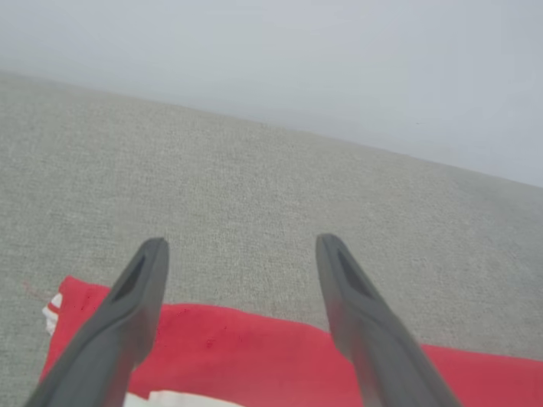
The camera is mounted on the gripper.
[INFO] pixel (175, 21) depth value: 50.8 centimeters.
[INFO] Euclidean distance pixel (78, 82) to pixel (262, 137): 31.3 centimeters.
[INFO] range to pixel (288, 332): 22.8 centimeters.
